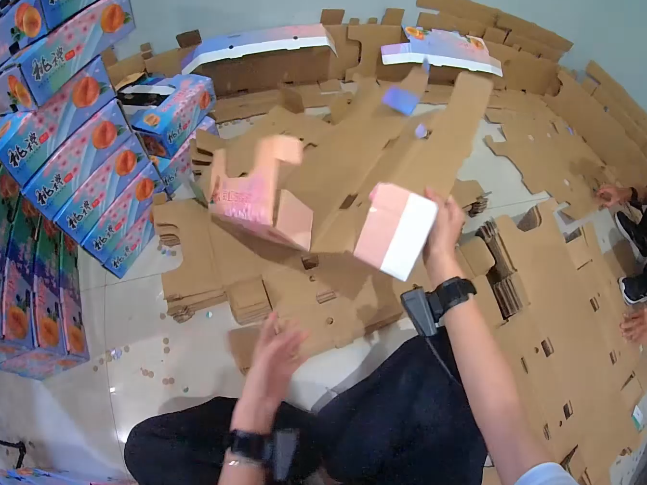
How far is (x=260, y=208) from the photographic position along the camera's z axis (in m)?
0.438

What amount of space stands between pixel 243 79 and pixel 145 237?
65.9 cm

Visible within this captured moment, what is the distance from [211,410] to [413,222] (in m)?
0.457

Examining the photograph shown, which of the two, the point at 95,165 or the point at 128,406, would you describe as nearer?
the point at 95,165

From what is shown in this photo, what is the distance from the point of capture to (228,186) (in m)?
0.521

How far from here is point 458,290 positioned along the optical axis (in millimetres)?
350

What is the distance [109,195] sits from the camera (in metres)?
0.496

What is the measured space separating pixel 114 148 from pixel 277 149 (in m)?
0.357

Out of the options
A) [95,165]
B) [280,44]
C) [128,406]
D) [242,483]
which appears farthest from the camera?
[280,44]

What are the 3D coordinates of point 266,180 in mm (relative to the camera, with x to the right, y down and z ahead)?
(-82, -90, 416)

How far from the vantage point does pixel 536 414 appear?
414 mm

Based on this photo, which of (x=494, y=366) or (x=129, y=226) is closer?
(x=494, y=366)

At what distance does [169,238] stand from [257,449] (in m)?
0.530

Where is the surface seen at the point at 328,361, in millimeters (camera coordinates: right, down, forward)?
(10, 243, 568)

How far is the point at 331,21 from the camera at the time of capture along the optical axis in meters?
0.831

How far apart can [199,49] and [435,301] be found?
3.100ft

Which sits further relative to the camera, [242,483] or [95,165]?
[95,165]

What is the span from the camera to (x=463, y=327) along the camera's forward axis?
337mm

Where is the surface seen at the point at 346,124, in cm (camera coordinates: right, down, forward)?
(6.3, -33.8, 79.5)

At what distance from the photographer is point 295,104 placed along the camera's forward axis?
764 millimetres

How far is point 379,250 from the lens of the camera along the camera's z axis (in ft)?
1.242

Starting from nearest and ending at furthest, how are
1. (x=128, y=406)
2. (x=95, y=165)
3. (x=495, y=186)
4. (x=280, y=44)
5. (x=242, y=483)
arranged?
(x=242, y=483)
(x=95, y=165)
(x=128, y=406)
(x=280, y=44)
(x=495, y=186)

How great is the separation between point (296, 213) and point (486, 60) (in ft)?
3.618
